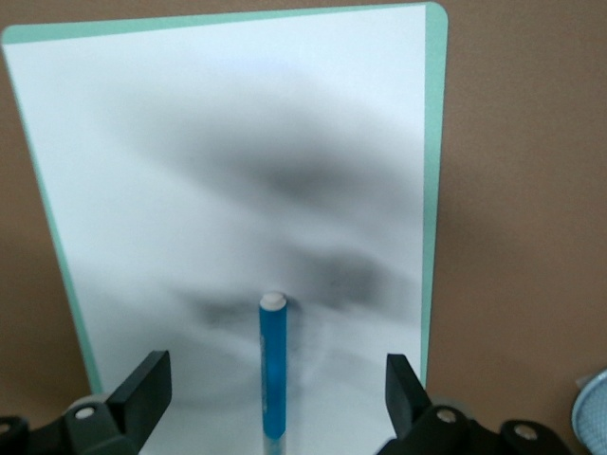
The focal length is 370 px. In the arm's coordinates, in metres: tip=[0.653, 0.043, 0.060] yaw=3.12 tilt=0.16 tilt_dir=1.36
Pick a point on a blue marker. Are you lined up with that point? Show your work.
Blue marker: at (272, 305)
Spot straight below the gripper: (289, 304)
Gap right in the image ≈ -0.009 m
Gap up in the image ≈ 0.002 m
Image right, in the arm's axes = (cos(yaw), sin(yaw)) = (cos(3.12), sin(3.12)) = (-1.000, 0.022)
Image up, in the arm's axes = (-sin(yaw), cos(yaw)) = (-0.022, -1.000)
Move = gap right · image right + gap up · image up = -0.009 · (-1.000, 0.022) + 0.002 · (-0.022, -1.000) = (0.009, -0.002) m
New position = tip + move = (0.653, 0.043) + (0.009, -0.002) = (0.662, 0.041) m
Distance to move = √(0.009² + (-0.002)²) = 0.009 m
Lined up (within 0.02 m)? 0.009 < 0.02, so yes
